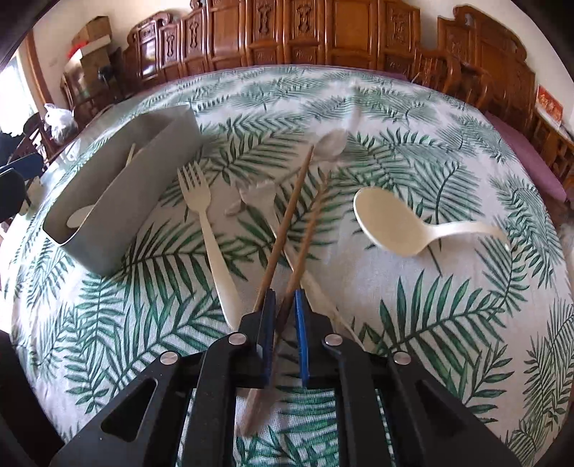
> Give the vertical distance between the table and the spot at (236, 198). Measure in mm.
0 mm
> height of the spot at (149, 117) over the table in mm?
45 mm
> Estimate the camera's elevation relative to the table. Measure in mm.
128 mm
